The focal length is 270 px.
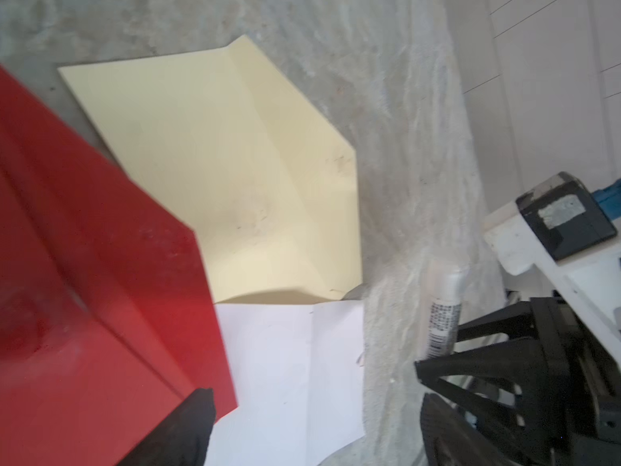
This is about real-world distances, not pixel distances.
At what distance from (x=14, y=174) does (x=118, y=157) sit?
45 mm

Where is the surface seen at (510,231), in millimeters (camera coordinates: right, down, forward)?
(104, 0, 137)

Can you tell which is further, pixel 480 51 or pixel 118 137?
pixel 480 51

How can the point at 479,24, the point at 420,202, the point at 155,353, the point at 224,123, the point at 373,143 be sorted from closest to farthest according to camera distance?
1. the point at 155,353
2. the point at 224,123
3. the point at 373,143
4. the point at 420,202
5. the point at 479,24

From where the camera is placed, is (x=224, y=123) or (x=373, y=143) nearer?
(x=224, y=123)

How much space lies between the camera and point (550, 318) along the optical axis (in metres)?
0.163

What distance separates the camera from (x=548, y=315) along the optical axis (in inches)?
6.54

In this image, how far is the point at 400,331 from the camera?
31.6 cm

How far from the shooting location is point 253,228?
8.34 inches

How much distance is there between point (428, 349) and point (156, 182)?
0.214 meters

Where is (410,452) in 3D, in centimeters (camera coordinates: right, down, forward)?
(11.9, 24.3, 30.2)

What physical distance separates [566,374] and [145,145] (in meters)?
0.267

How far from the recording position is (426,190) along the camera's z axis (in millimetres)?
390

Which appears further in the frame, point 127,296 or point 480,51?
point 480,51

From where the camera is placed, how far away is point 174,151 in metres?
0.185

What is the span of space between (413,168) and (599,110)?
34.6 cm

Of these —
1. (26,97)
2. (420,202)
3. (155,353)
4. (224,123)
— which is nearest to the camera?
(26,97)

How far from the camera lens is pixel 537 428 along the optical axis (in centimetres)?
14.1

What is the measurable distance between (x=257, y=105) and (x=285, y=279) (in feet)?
0.449

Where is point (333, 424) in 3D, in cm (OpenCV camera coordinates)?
(2.2, 16.6, 23.9)

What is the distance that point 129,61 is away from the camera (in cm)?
17.7

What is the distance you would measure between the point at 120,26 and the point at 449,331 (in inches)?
11.10

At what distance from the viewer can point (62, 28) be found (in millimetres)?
160
